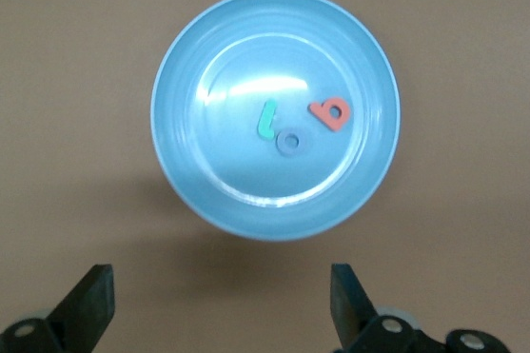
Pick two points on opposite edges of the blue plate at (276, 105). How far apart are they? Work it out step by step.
Real size ≈ 19.6 cm
Opposite edges: (151, 114), (399, 114)
Size in the image = 399 - 151 = 248 px
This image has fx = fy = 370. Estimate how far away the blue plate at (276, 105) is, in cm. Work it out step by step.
Depth = focal length × real size / size in the image = 370 × 19.6 / 248 = 29.2 cm
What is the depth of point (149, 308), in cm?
30.8
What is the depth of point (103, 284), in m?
0.139
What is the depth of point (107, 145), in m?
0.305
